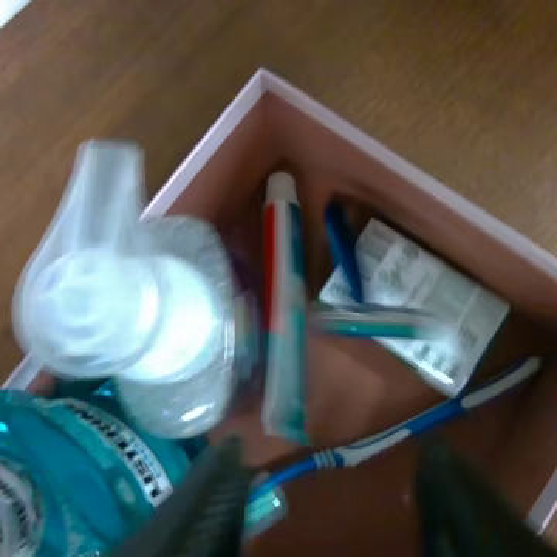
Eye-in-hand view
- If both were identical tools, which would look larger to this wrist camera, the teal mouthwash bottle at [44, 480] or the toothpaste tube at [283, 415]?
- the teal mouthwash bottle
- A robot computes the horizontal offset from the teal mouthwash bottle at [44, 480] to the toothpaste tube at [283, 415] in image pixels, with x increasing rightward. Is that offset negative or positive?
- positive
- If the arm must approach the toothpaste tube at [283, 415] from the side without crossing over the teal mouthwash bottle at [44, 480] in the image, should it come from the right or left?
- right
